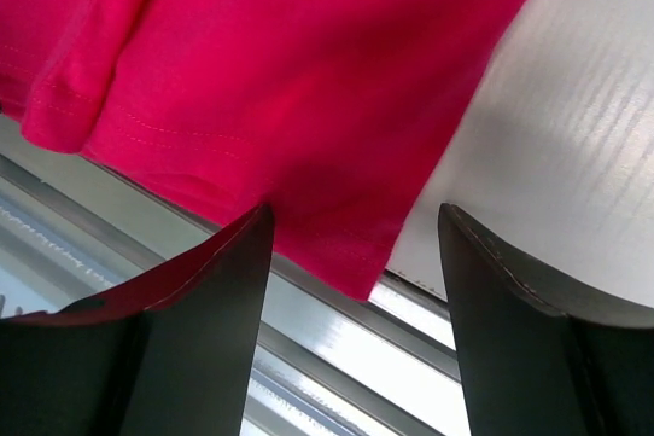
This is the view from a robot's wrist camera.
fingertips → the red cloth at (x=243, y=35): 65 mm
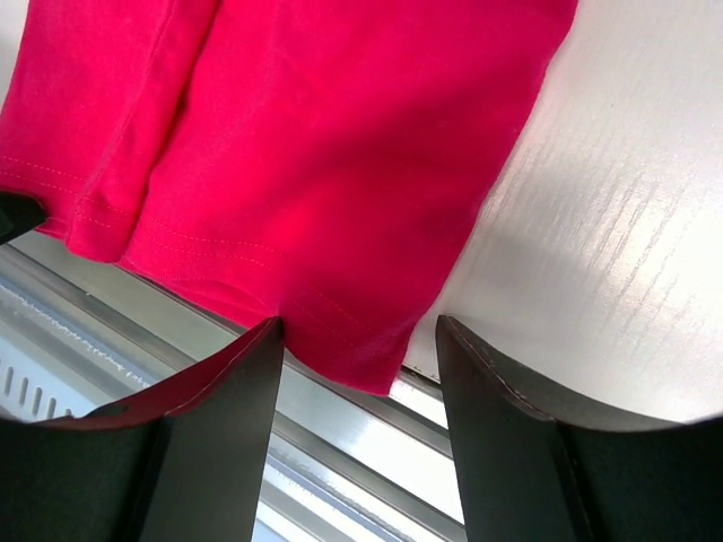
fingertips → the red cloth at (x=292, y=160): 60 mm
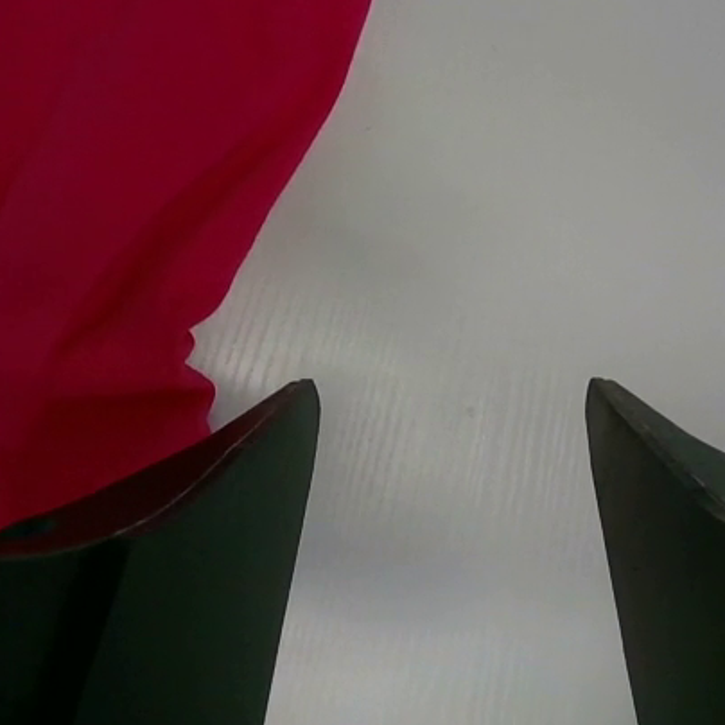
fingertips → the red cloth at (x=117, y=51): 145 mm
